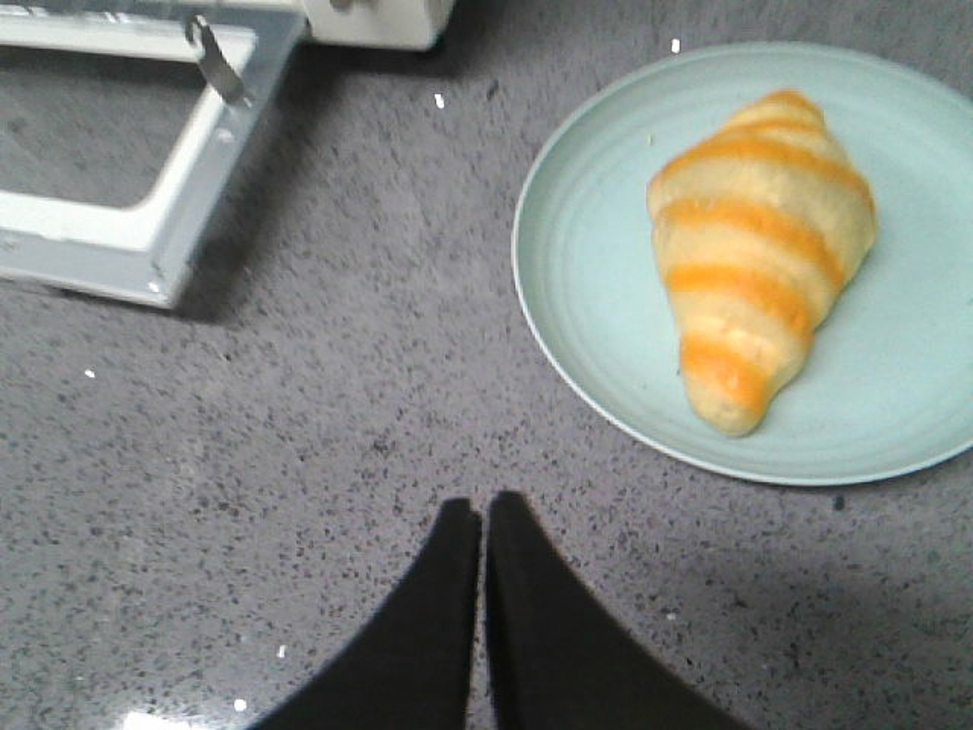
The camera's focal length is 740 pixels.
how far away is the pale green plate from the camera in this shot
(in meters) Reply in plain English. Looks like 0.307 metres.
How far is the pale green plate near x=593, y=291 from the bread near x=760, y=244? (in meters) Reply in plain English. Estimated: 0.071 metres.
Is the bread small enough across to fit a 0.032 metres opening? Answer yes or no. no
